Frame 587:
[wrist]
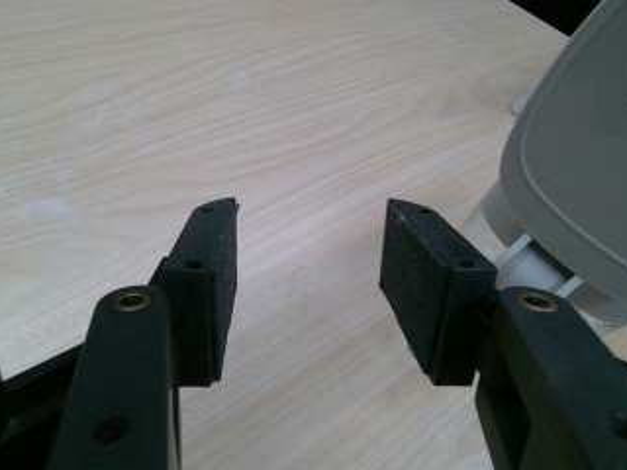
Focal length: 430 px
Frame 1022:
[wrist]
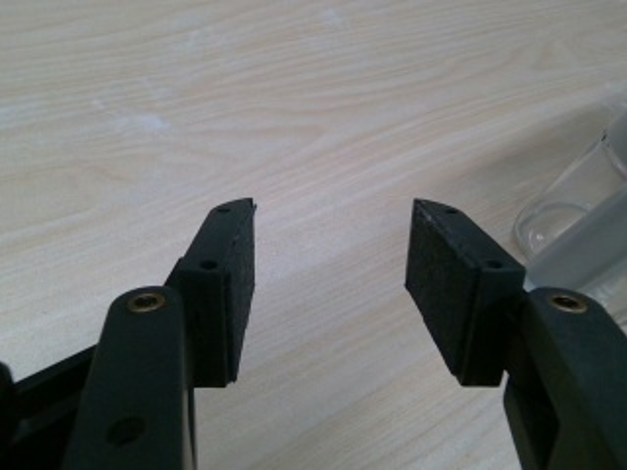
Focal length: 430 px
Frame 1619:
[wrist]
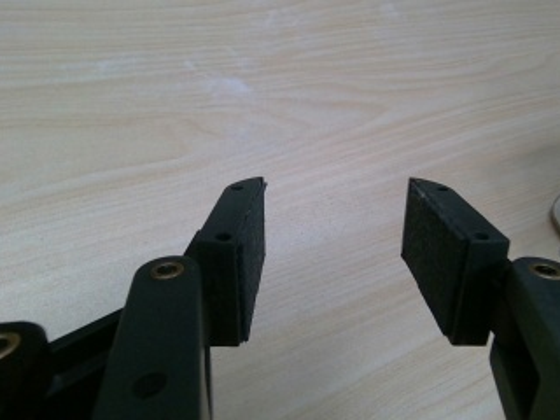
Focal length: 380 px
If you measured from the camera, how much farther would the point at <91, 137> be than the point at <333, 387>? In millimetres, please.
About 44mm.
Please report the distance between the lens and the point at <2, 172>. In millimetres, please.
About 171mm.
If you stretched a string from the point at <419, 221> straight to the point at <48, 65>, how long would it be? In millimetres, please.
About 206mm.
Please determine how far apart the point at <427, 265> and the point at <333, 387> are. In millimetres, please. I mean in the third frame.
About 75mm.
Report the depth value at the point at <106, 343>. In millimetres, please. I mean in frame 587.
About 62mm.
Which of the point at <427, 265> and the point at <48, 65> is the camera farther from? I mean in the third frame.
The point at <48, 65>.
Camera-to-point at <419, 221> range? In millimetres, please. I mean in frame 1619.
About 102mm.
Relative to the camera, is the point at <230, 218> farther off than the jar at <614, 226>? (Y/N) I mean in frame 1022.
N.
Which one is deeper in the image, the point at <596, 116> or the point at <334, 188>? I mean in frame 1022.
The point at <596, 116>.
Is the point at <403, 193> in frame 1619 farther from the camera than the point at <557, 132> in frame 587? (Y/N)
Y.
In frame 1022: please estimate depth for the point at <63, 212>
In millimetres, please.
About 182mm.
